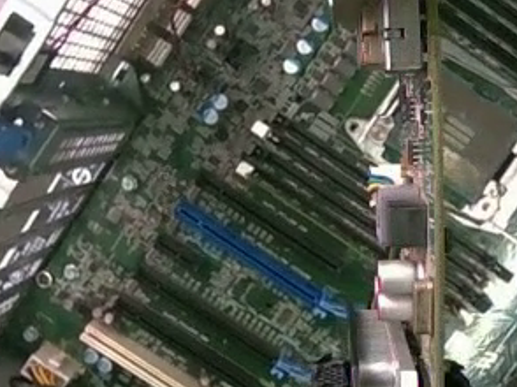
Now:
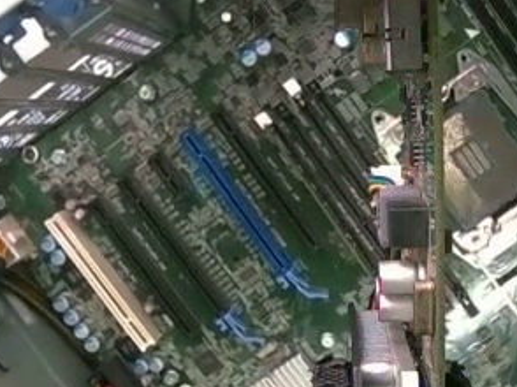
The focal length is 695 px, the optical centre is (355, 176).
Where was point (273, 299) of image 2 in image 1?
[317, 331]
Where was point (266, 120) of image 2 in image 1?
[247, 168]
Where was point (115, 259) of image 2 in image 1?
[157, 347]
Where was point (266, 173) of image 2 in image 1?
[267, 217]
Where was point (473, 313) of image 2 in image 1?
[508, 277]
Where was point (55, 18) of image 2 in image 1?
[9, 156]
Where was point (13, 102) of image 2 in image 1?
[7, 242]
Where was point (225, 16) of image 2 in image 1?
[174, 85]
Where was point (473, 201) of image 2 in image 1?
[471, 171]
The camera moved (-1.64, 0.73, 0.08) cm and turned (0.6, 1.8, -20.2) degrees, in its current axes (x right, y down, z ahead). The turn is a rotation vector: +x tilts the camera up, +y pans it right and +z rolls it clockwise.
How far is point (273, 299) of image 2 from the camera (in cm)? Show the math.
Match in image 1: (317, 331)
Lens distortion: small
Without the rotation = (317, 331) rotated by (-0.6, -1.8, 20.2) degrees = (243, 312)
Parallax in x = 243 - 273 = -30 px
Pixels from centre = 243 - 355 = -112 px
Depth = (focal length · move right - pixels from centre · move ahead) / parallax = (695 · (-1.64) - (-112) · 0.08) / (-30) = (-1139.8 - (-8.96)) / (-30) = -1130.84 / (-30) = 37.7 cm
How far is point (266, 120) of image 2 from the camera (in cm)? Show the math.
Match in image 1: (247, 168)
Lens distortion: small
Without the rotation = (247, 168) rotated by (-0.6, -1.8, 20.2) degrees = (233, 134)
Parallax in x = 233 - 266 = -33 px
Pixels from centre = 233 - 355 = -122 px
Depth = (focal length · move right - pixels from centre · move ahead) / parallax = (695 · (-1.64) - (-122) · 0.08) / (-33) = (-1139.8 - (-9.76)) / (-33) = -1130.04 / (-33) = 34.2 cm
